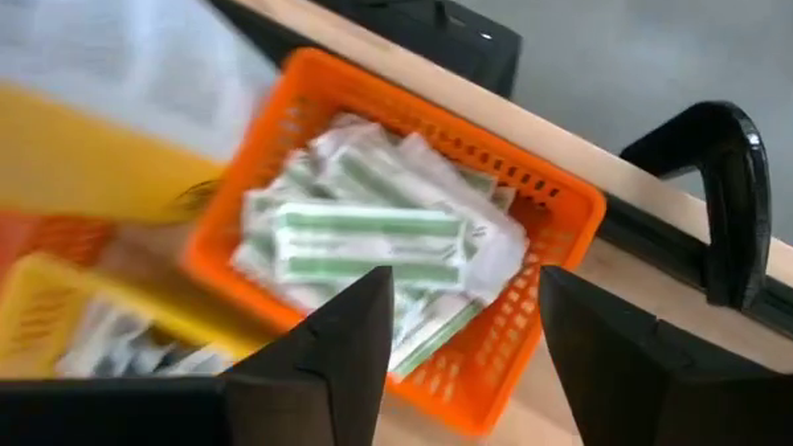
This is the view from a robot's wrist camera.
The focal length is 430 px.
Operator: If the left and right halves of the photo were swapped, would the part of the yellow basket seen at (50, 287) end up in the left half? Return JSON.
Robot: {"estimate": "no"}
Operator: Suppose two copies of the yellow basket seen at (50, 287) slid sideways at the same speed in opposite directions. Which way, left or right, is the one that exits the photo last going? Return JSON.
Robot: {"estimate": "right"}
